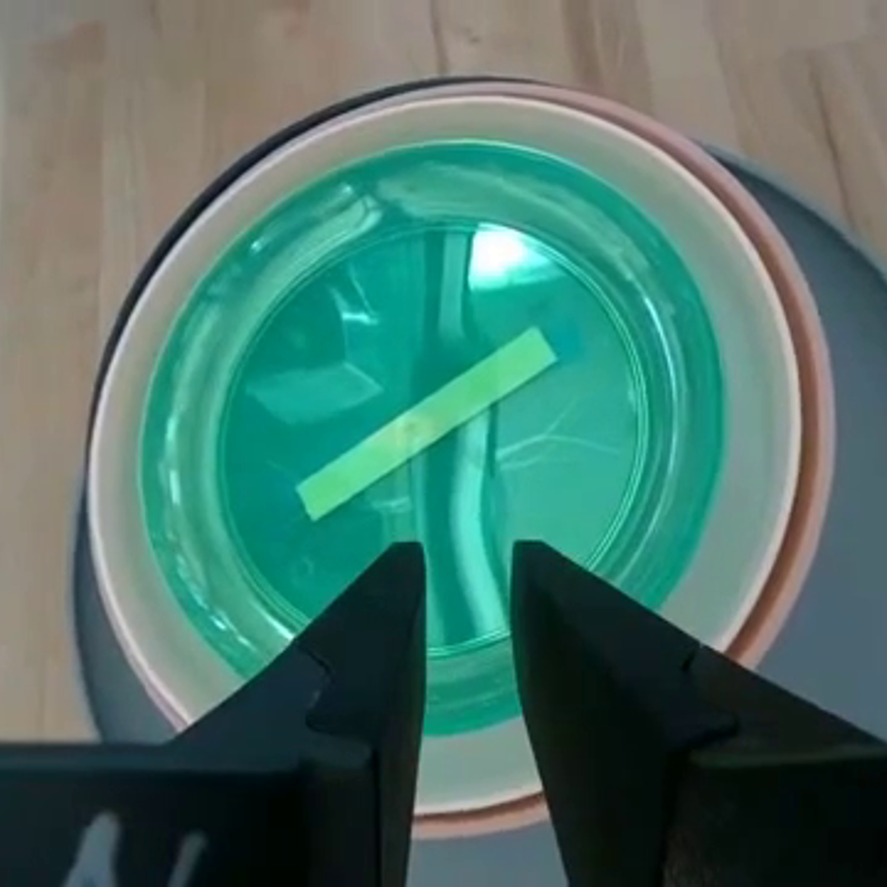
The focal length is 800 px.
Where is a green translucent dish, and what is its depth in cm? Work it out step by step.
Pixel: (437, 383)
Edge pixels: (191, 618), (671, 248)
Span in the image = √((671 - 191)² + (618 - 248)²) = 606 px
Physical span ≈ 15.2 cm
Depth = focal length × physical span / span in the image = 800 × 15.2 / 606 = 20.1 cm
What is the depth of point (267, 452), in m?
0.226
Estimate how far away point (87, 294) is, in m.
0.305
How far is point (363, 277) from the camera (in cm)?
23.0
